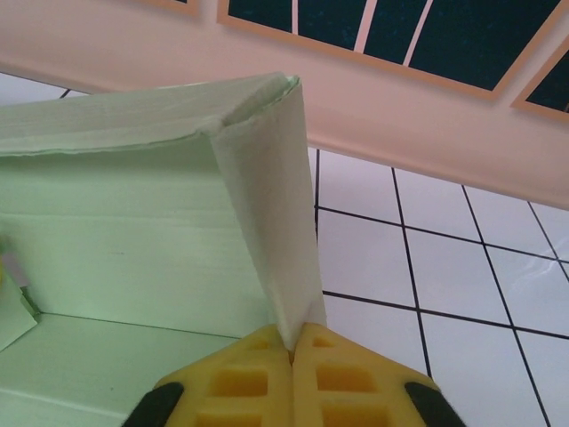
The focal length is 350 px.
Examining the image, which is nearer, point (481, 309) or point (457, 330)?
point (457, 330)

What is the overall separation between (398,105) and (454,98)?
6.4 centimetres

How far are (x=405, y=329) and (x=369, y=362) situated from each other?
0.862 ft

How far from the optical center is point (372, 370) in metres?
0.068

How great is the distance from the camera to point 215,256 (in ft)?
0.462

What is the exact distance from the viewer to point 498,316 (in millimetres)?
340

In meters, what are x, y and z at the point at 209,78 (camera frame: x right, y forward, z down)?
(-0.089, 0.416, -0.164)

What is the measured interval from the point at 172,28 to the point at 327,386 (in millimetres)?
410

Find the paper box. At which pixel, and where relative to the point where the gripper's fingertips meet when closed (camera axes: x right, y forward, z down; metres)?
(125,240), offset (-0.069, 0.054, -0.025)

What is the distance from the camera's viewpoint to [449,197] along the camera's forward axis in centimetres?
43.8

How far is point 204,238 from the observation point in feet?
0.451

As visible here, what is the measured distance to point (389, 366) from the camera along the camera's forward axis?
0.225ft

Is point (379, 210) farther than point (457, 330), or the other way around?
point (379, 210)

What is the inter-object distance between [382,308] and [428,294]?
0.179 feet

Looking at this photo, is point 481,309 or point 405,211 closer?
point 481,309

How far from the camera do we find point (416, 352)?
0.295 m

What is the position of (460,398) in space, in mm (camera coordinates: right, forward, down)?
(142, 279, 145)

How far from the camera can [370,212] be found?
38.9 cm
